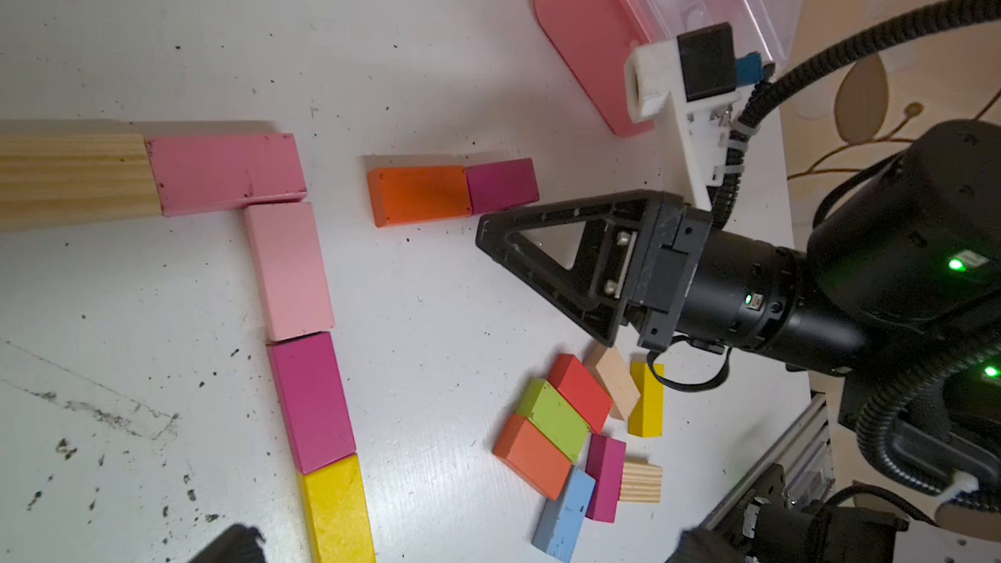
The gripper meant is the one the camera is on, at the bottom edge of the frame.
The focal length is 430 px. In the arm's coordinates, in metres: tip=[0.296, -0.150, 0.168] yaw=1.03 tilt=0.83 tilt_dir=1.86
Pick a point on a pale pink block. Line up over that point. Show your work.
Pale pink block: pixel (282, 228)
Spot straight below the gripper: (296, 443)
Offset right in the picture ≈ -0.012 m
Offset up in the picture ≈ 0.096 m
Picture right, in the arm's axes = (cos(yaw), sin(yaw)) = (cos(1.03), sin(1.03)) = (0.515, 0.857)
Picture up, in the arm's axes = (-sin(yaw), cos(yaw)) = (-0.857, 0.515)
Move = offset right × picture right + offset up × picture up = -0.012 × (0.515, 0.857) + 0.096 × (-0.857, 0.515) = (-0.088, 0.039) m
New position = tip + move = (0.296, -0.150) + (-0.088, 0.039) = (0.208, -0.111) m
Distance to move = √((-0.088)² + 0.039²) = 0.096 m
Lined up already (within 0.02 m)? 0.096 ≥ 0.02, so no
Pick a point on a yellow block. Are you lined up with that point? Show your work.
Yellow block: pixel (333, 494)
Spot straight below the gripper: (296, 443)
Offset right in the picture ≈ 0.019 m
Offset up in the picture ≈ -0.026 m
Picture right, in the arm's axes = (cos(yaw), sin(yaw)) = (cos(1.03), sin(1.03)) = (0.515, 0.857)
Picture up, in the arm's axes = (-sin(yaw), cos(yaw)) = (-0.857, 0.515)
Move = offset right × picture right + offset up × picture up = 0.019 × (0.515, 0.857) + (-0.026) × (-0.857, 0.515) = (0.032, 0.003) m
New position = tip + move = (0.296, -0.150) + (0.032, 0.003) = (0.328, -0.147) m
Distance to move = √(0.032² + 0.003²) = 0.032 m
Lined up (within 0.02 m)? 0.032 ≥ 0.02, so no
